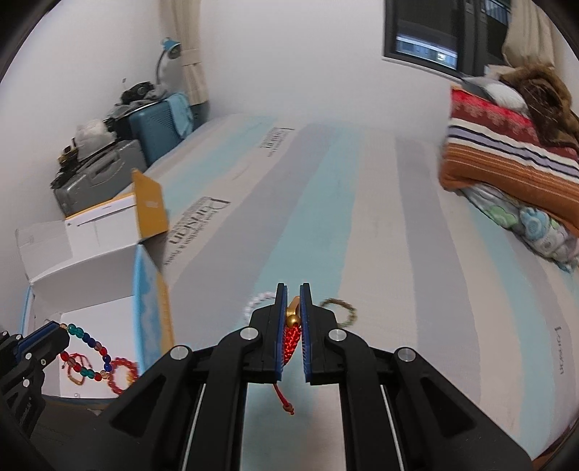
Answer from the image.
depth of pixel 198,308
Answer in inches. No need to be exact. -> 14in
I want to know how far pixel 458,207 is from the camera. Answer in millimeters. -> 617mm
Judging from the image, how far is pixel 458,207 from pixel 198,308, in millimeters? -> 813mm
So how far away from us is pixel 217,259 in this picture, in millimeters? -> 434mm
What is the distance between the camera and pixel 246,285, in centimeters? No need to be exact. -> 39cm
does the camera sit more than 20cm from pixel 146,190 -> yes
